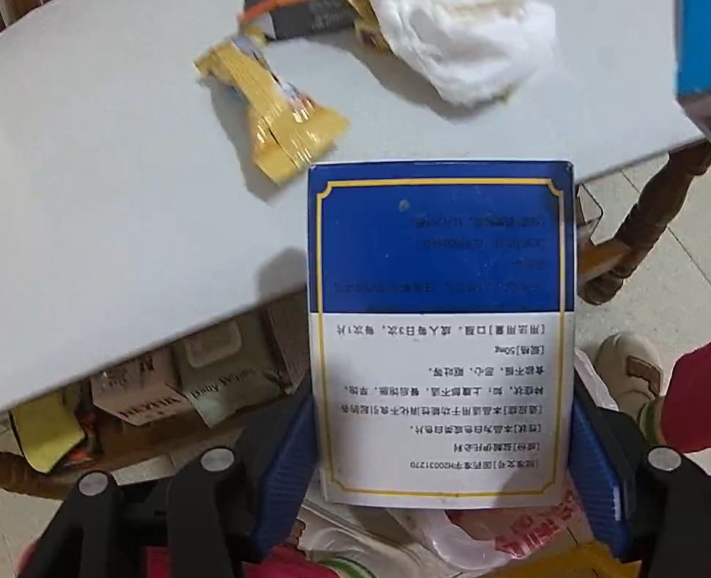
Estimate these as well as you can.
In this photo, of pixel (75, 429) and pixel (343, 357), the one closer to the camera is pixel (343, 357).
Pixel (545, 478) sits 88 millimeters from the camera.
The camera sees pixel (552, 228) at a depth of 85 millimeters.
Pixel (610, 415) appears at a camera distance of 81 millimeters.
The distance from the camera to pixel (509, 191) comes out to 86 millimeters.
Pixel (365, 412) lies at roughly 98 millimeters from the camera.
